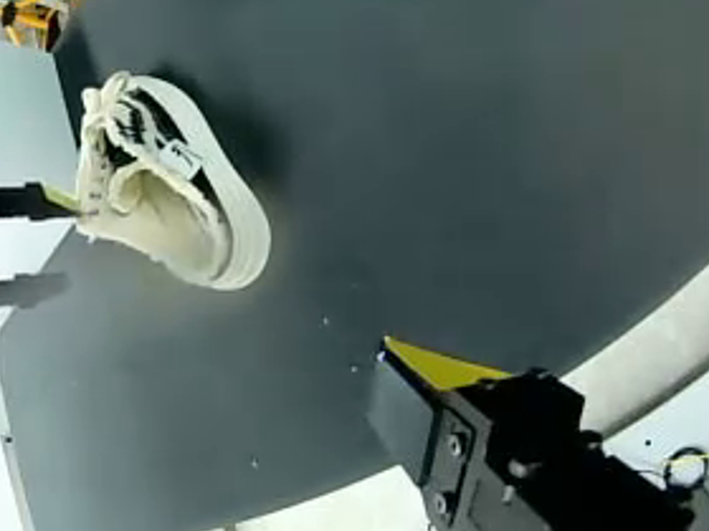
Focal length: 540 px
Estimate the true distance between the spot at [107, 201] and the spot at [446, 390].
14.2 in

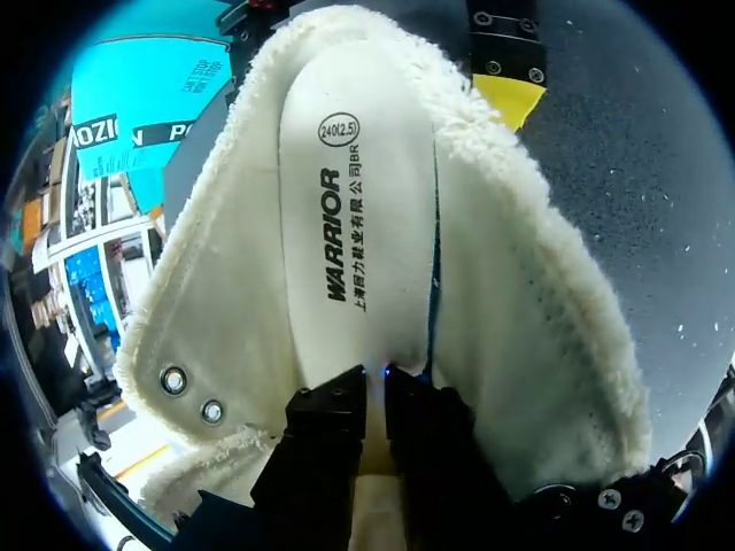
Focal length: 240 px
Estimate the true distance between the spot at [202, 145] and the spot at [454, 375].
10.7 in

